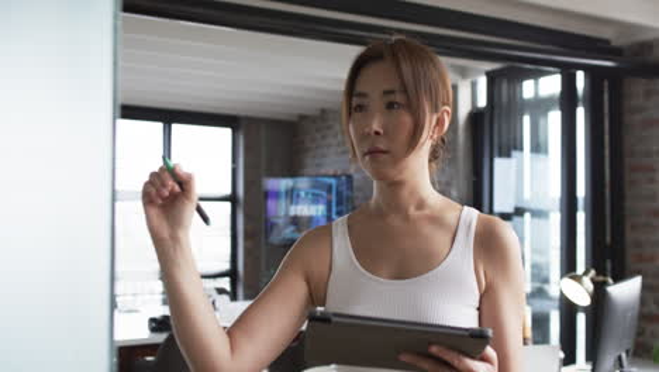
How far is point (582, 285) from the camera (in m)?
2.89
